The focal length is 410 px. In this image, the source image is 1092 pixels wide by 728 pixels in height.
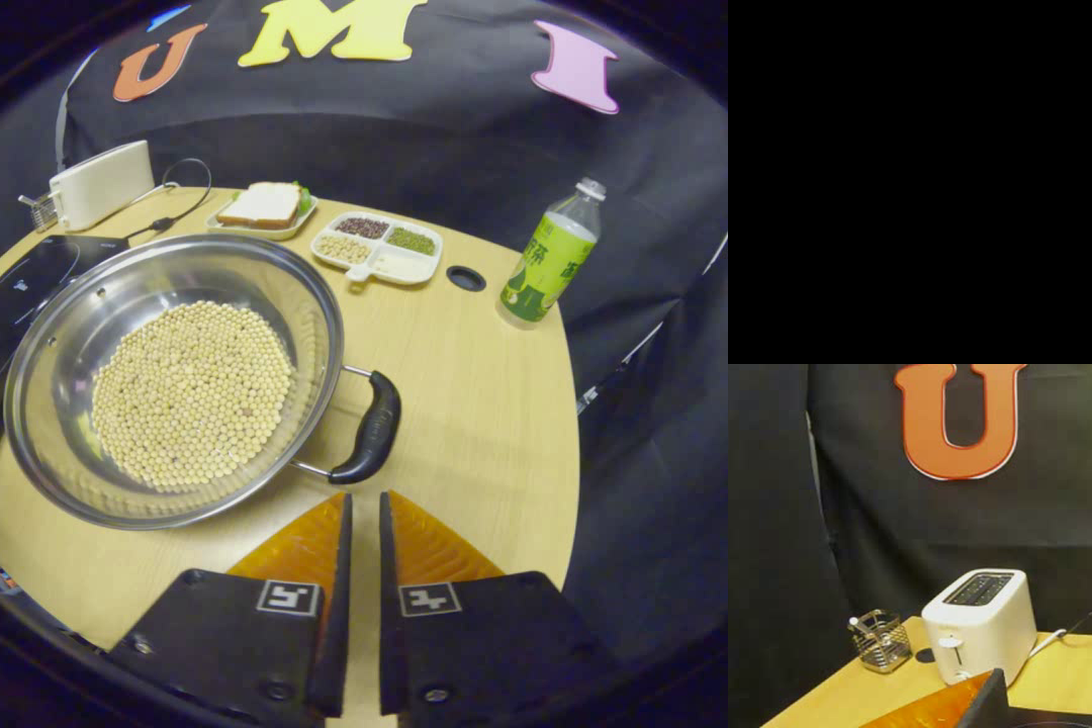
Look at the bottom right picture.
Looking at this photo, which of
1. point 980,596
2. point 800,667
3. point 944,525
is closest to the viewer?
point 980,596

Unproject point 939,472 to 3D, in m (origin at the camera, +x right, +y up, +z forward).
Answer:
(0.060, 0.173, 0.833)

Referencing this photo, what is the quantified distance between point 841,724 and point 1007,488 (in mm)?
582

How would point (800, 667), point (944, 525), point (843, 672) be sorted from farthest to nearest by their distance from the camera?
point (800, 667) → point (944, 525) → point (843, 672)

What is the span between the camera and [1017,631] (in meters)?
0.614

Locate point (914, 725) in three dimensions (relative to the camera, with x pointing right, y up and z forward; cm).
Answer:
(-0.6, -6.5, 11.9)

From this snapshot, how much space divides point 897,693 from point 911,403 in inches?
25.40

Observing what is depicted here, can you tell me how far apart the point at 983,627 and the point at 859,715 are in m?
0.273

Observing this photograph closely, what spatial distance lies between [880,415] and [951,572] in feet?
1.402

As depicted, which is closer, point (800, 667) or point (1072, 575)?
point (1072, 575)

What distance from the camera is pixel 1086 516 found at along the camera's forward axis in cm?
68.9

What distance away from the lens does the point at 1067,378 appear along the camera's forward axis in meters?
0.646

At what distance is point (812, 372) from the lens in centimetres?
93.7

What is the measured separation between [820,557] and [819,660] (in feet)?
0.952

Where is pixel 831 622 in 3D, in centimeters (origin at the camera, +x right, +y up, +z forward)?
(-22.0, -21.9, 101.4)

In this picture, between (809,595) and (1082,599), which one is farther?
(809,595)

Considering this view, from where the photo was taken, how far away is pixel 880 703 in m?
0.614

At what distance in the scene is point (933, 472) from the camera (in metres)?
0.841

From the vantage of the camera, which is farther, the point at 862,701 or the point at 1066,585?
the point at 1066,585

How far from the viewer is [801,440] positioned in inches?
36.72

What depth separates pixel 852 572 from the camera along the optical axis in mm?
1030

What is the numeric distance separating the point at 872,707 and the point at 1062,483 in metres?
0.572

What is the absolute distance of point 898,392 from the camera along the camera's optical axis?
0.847 meters
